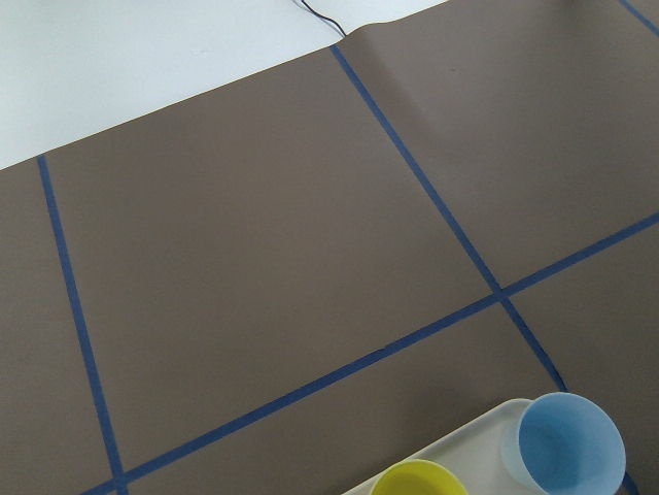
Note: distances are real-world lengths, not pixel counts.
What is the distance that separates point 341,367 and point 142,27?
0.71 meters

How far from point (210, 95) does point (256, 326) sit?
317 mm

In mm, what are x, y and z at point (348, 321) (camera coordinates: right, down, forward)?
(19, 71, 481)

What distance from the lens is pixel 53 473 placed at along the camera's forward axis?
16.97 inches

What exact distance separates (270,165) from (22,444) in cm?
37.5

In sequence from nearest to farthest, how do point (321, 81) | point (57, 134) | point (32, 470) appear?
point (32, 470) → point (321, 81) → point (57, 134)

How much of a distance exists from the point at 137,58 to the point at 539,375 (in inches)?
30.06

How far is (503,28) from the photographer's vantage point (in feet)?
2.12

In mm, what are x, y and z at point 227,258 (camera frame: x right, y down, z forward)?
(-111, 9, 517)

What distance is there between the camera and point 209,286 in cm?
50.4

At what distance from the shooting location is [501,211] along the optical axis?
20.68 inches

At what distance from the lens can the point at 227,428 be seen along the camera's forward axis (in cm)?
44.2

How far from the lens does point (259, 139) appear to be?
58.3cm

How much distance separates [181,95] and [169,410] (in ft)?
1.67

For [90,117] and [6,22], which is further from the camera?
[6,22]

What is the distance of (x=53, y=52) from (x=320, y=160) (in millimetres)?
575

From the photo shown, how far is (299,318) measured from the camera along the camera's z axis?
1.588ft

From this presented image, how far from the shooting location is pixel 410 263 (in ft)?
1.65

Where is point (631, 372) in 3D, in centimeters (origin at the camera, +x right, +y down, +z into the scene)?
(28.2, 11.4, 44.6)

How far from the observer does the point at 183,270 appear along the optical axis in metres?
0.51

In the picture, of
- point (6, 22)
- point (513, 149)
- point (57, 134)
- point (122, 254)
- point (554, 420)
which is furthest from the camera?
point (6, 22)

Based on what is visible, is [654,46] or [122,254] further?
[654,46]

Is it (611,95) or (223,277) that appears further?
(611,95)
